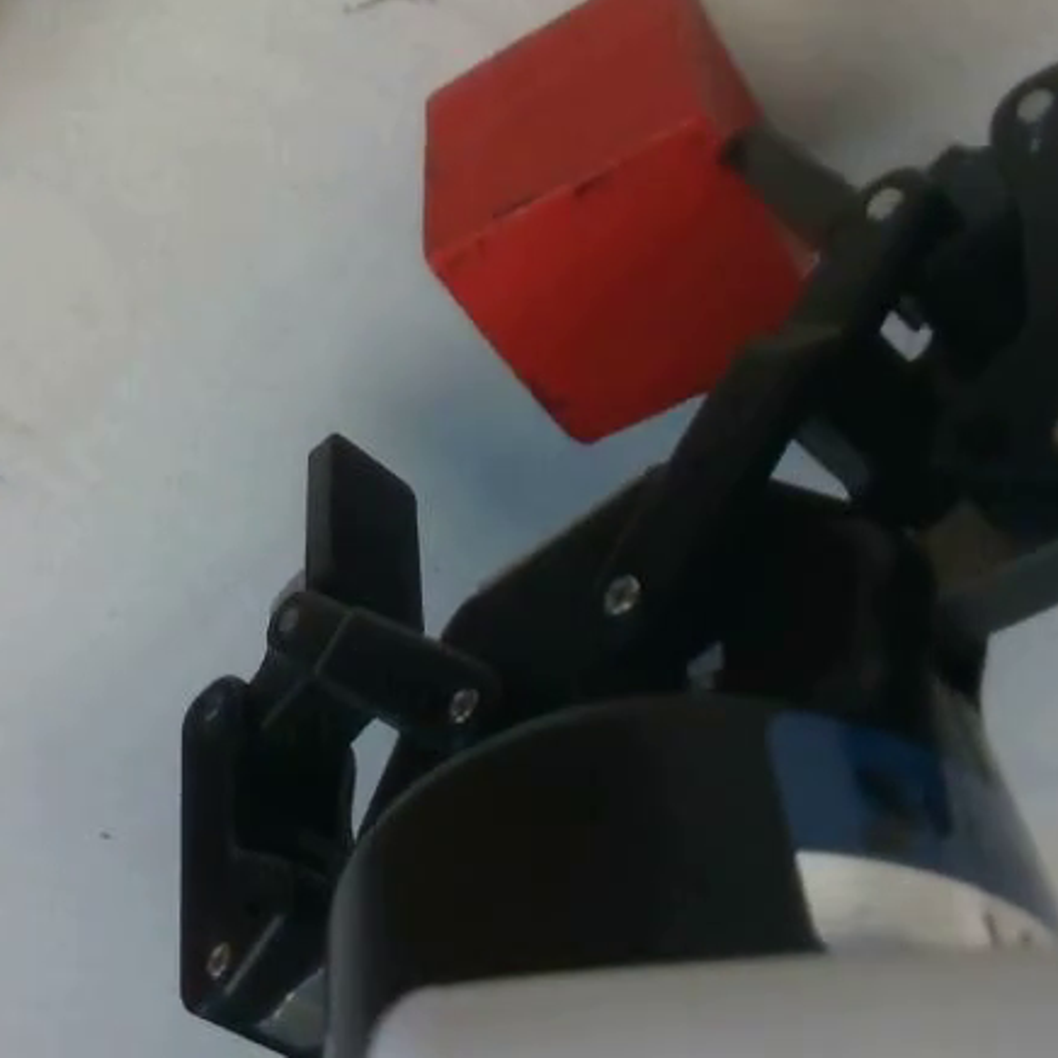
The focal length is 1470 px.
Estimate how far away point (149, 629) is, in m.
0.377
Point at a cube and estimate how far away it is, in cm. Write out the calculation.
Pixel: (607, 197)
Edge pixels: (460, 304), (724, 150)
Size in pixels = sqrt((724 - 460)^2 + (304 - 150)^2) = 306 px
Real size ≈ 4.6 cm
Distance from the camera = focal length * real size / size in pixels = 1470 * 4.6 / 306 = 22.1 cm
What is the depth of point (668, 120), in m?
0.209
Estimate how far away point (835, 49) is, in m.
0.256
